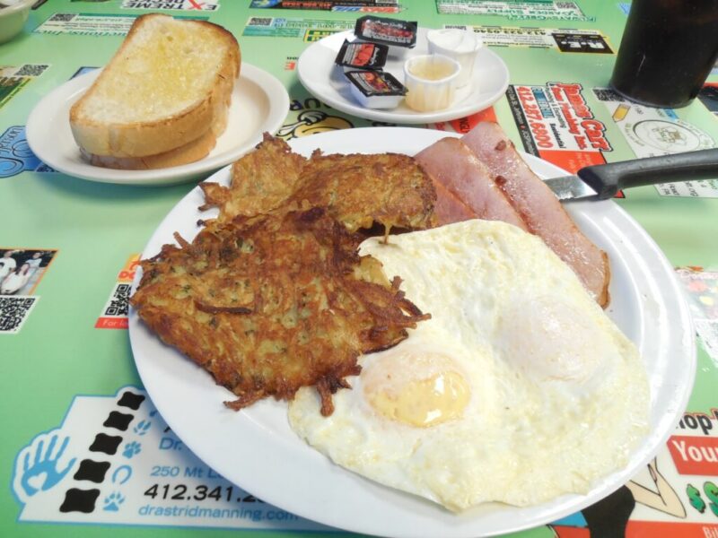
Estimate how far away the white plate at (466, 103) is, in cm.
42.4
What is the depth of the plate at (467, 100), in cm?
42.4
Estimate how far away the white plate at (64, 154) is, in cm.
36.6
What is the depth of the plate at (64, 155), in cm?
36.6
